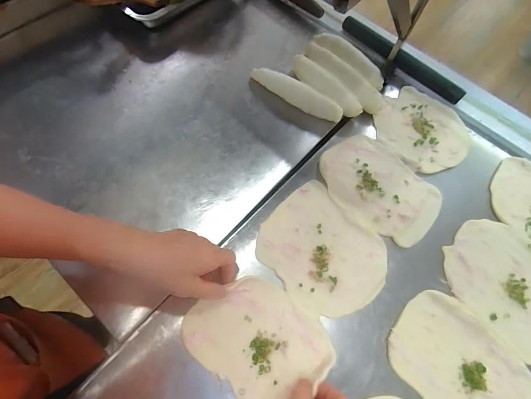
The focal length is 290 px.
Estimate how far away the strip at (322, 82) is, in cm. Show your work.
Edge pixels: (292, 59), (361, 112)
True span ≈ 14.4 cm
Span in the image = √((361 − 292)² + (112 − 59)²) = 87 px
Distance = focal length × true span / span in the image = 290 × 14.4 / 87 = 48.0 cm
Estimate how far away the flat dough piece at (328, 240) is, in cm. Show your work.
Edge pixels: (274, 210), (372, 300)
True span ≈ 17.7 cm
Span in the image = √((372 − 274)² + (300 − 210)²) = 133 px
Distance = focal length × true span / span in the image = 290 × 17.7 / 133 = 38.6 cm
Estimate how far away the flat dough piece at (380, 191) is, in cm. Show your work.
Edge pixels: (328, 149), (429, 229)
True span ≈ 19.1 cm
Span in the image = √((429 − 328)² + (229 − 149)²) = 129 px
Distance = focal length × true span / span in the image = 290 × 19.1 / 129 = 42.9 cm
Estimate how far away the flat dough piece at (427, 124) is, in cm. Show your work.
Edge pixels: (384, 97), (461, 161)
True span ≈ 16.7 cm
Span in the image = √((461 − 384)² + (161 − 97)²) = 100 px
Distance = focal length × true span / span in the image = 290 × 16.7 / 100 = 48.4 cm
